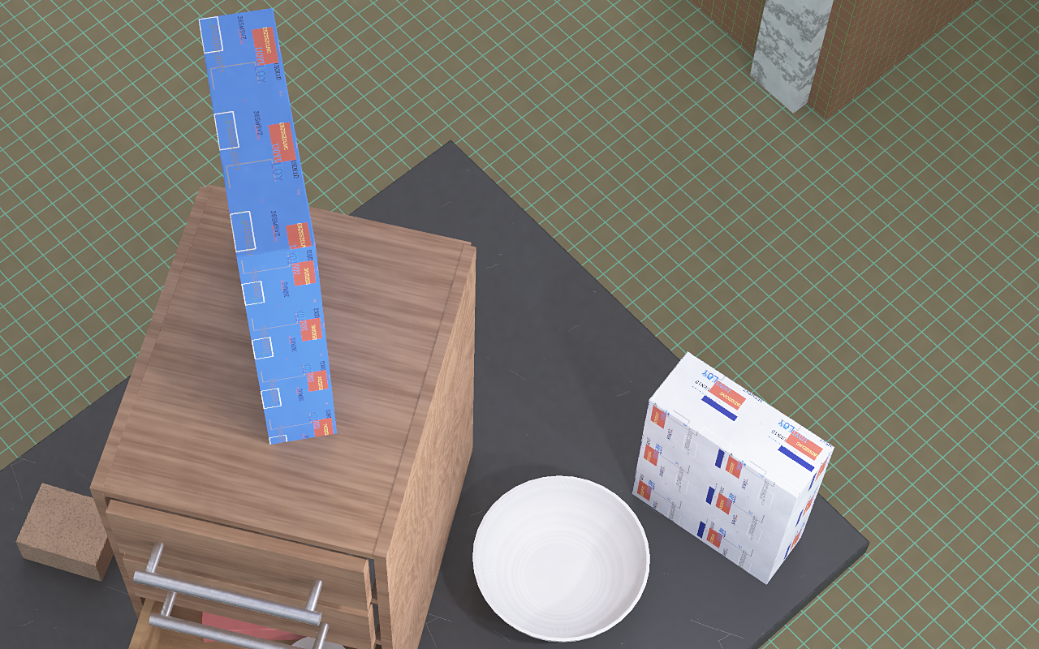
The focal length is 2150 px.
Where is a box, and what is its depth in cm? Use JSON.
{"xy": [269, 222], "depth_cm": 144.2}
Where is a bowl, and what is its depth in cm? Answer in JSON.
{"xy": [561, 558], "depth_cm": 207.2}
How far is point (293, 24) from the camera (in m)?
3.398
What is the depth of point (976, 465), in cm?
306.7
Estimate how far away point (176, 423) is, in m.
1.696
